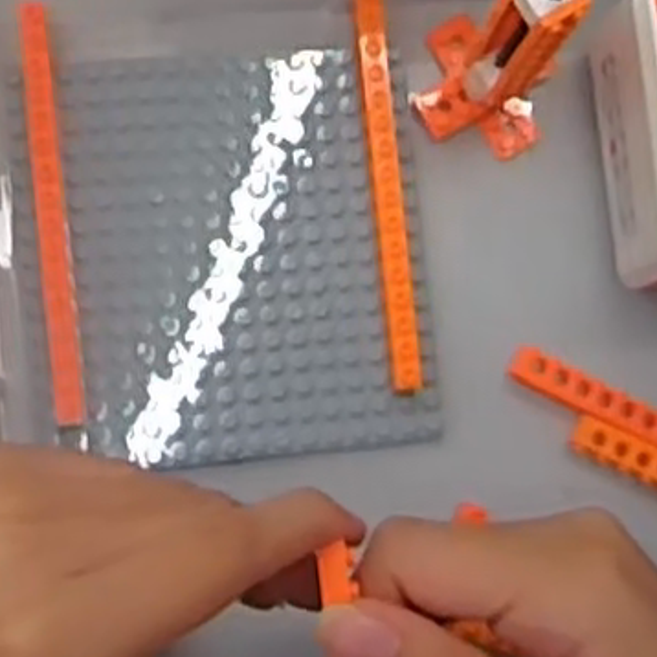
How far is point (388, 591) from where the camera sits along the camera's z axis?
0.285 meters

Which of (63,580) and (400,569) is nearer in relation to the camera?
(63,580)

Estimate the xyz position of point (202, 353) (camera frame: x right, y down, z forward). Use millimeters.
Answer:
(-39, 8, 404)

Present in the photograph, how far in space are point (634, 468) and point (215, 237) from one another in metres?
0.152

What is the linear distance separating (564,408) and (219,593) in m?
0.177

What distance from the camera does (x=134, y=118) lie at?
16.09 inches

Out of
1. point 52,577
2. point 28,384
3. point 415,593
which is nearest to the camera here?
point 52,577

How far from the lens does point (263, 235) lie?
414mm

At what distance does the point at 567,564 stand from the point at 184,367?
0.164 metres

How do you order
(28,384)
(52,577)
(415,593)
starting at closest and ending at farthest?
(52,577), (415,593), (28,384)

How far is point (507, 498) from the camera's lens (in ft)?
1.334

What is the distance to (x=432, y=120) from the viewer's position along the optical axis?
41.6cm

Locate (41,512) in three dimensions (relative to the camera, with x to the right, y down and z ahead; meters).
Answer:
(-0.060, 0.038, 0.266)

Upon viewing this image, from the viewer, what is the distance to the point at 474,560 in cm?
27.8

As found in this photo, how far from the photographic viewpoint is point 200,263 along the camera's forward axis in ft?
1.344

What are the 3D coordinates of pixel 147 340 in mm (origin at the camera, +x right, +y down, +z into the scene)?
(-56, 4, 400)

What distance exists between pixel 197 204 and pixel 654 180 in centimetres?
14.1

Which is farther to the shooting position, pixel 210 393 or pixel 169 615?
pixel 210 393

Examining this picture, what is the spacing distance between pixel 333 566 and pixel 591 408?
14.9 centimetres

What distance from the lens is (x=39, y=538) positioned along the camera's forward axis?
259 millimetres

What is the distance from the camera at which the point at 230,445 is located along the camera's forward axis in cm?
39.8

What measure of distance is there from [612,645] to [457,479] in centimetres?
14.2

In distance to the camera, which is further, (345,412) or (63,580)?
(345,412)
